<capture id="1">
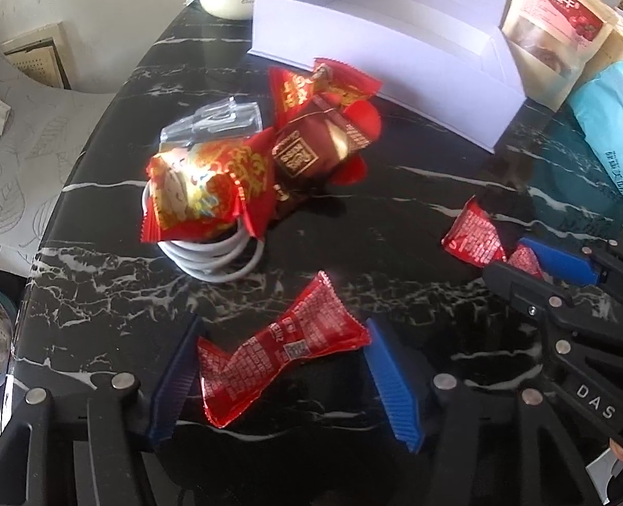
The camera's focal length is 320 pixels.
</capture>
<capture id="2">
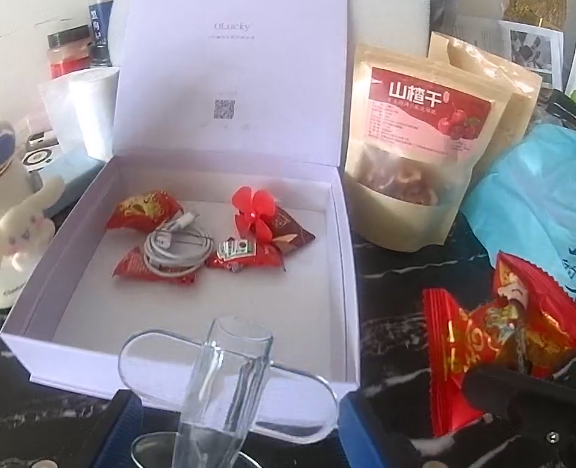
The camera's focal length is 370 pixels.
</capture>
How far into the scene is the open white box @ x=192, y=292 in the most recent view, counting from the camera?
29 centimeters

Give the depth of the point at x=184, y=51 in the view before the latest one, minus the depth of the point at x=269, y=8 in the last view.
-10 centimeters

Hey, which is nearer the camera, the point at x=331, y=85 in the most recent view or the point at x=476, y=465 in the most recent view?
the point at x=476, y=465 in the most recent view

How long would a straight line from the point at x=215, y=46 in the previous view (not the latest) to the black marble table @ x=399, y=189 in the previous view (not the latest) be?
21 centimeters

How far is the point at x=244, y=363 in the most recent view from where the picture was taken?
10 centimeters

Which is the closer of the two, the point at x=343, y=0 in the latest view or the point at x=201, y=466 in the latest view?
the point at x=201, y=466 in the latest view

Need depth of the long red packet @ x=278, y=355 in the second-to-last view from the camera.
11 centimeters

